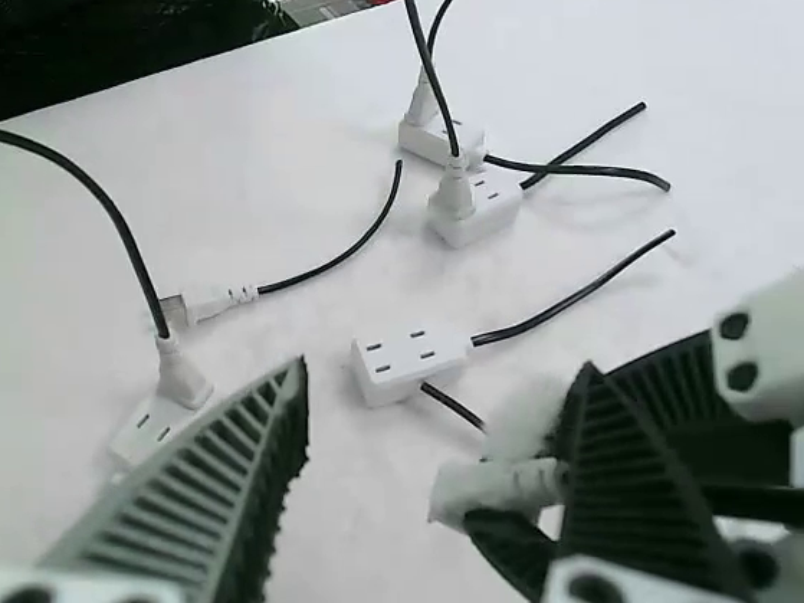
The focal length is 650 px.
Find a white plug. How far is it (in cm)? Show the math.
Position in the image: (469, 207)
Edge pixels: (437, 189), (508, 225)
Size in the image = √((508 - 437)² + (225 - 189)²) = 80 px
True size ≈ 4.7 cm
Distance = focal length · true size / size in the image = 650 · 4.7 / 80 = 38.2 cm
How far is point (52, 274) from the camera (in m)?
0.361
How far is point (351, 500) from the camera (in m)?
0.272
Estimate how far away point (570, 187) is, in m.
0.387
